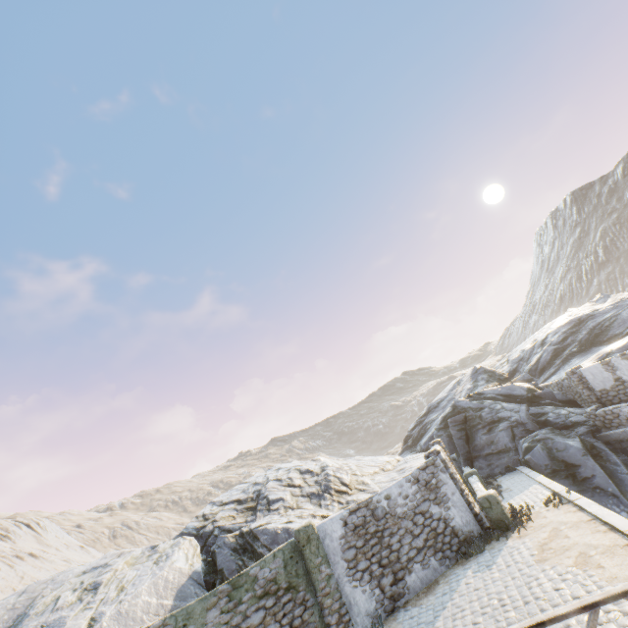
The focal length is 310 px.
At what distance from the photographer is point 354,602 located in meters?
9.54

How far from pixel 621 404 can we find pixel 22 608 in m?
27.4

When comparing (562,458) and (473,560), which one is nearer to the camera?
(473,560)

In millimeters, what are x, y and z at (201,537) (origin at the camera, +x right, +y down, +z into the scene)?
(-5694, 11314, 15914)

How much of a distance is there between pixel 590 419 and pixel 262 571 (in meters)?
17.9

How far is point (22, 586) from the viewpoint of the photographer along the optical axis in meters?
28.7

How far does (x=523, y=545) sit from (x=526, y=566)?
1345 millimetres

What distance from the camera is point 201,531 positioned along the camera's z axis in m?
16.2

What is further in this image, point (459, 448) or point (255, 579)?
point (459, 448)

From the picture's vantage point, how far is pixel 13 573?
30.3 metres

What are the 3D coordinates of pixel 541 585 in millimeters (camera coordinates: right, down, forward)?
(5335, 6372, 7375)

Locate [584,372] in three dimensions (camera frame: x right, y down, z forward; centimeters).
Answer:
(1469, 317, 1706)

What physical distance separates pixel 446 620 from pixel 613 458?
13.2 metres

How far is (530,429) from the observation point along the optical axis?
1797cm

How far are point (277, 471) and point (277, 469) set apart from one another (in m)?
0.58

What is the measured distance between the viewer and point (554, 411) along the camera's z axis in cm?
1841

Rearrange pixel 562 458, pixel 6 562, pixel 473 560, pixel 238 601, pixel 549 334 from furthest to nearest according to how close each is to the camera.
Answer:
pixel 6 562
pixel 549 334
pixel 562 458
pixel 473 560
pixel 238 601

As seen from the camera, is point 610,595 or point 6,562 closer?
point 610,595

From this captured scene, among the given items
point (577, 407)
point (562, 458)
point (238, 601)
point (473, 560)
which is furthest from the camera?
point (577, 407)

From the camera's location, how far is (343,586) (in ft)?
31.8

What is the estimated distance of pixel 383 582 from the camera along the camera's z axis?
996 cm

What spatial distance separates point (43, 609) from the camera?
1091 centimetres

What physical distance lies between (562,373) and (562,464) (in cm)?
967
